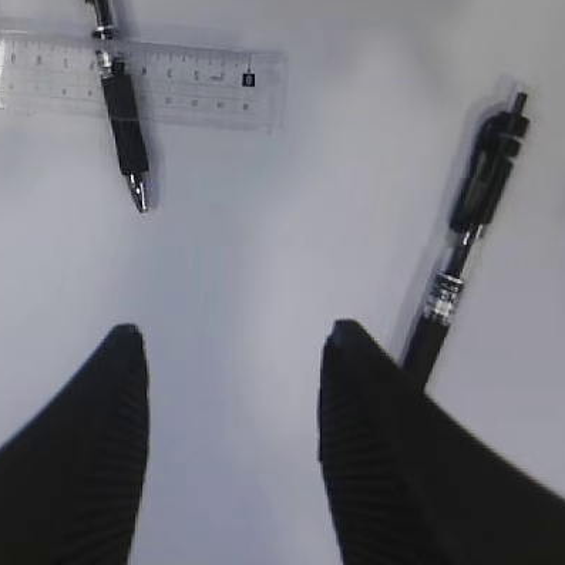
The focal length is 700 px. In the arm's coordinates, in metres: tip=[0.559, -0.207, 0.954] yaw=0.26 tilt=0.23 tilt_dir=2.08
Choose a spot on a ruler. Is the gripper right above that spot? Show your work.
Ruler: at (63, 71)
Going straight down, the gripper lands at: (243, 179)
Error right in the image ≈ -0.069 m
Error up in the image ≈ 0.043 m
Image right, in the arm's axes = (cos(yaw), sin(yaw)) = (cos(0.26), sin(0.26)) = (0.966, 0.257)
Image up, in the arm's axes = (-sin(yaw), cos(yaw)) = (-0.257, 0.966)
Move = error right · image right + error up · image up = -0.069 · (0.966, 0.257) + 0.043 · (-0.257, 0.966) = (-0.078, 0.024) m
New position = tip + move = (0.559, -0.207) + (-0.078, 0.024) = (0.481, -0.183) m
Distance to move = √((-0.078)² + 0.024²) = 0.082 m
Lined up (within 0.02 m)? 0.082 ≥ 0.02, so no
